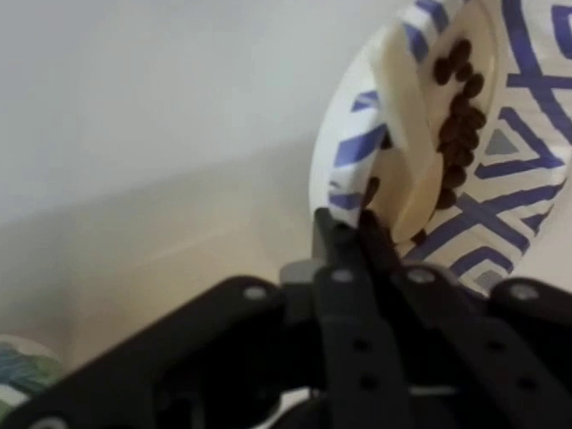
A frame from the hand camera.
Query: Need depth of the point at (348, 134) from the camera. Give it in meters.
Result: Depth: 0.154 meters.
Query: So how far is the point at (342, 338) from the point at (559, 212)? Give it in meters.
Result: Around 0.272 meters.
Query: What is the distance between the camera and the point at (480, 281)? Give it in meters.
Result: Around 0.218 meters.
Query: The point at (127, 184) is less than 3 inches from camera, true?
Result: No
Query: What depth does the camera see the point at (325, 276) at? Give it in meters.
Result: That's 0.129 meters.
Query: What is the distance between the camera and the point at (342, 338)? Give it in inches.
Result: Around 4.0 inches.
